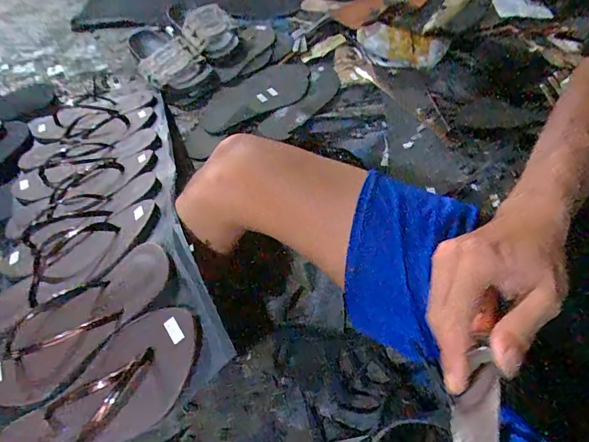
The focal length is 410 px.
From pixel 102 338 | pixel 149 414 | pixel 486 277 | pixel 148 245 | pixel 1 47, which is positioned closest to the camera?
pixel 486 277

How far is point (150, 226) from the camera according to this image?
0.48 m

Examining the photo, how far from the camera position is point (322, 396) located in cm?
53.1

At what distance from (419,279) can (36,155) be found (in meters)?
0.66

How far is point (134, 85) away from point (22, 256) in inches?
17.26

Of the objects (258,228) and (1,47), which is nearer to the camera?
(258,228)

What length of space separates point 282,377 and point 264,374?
2.4 cm

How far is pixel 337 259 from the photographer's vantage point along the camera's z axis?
1.880ft

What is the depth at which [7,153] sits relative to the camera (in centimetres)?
72.0

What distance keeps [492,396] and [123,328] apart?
34.0 cm

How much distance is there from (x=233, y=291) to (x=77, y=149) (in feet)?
1.30

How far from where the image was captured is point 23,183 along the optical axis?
2.191 feet

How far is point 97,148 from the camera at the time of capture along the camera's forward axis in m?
0.69

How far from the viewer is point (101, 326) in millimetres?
417

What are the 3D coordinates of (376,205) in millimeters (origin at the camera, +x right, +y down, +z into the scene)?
(91, -17, 457)

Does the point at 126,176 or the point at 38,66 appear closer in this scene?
the point at 126,176

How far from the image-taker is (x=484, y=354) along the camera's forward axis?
24.9 cm

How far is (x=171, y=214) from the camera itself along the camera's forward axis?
487mm

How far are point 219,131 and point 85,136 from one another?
23.4 centimetres

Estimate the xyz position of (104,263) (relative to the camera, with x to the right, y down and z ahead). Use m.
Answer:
(-0.216, 0.048, 0.467)

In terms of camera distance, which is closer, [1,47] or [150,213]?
[150,213]

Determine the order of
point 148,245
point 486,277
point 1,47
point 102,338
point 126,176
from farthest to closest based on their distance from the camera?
1. point 1,47
2. point 126,176
3. point 148,245
4. point 102,338
5. point 486,277

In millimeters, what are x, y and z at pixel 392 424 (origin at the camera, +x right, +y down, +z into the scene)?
(121, 254, 511)
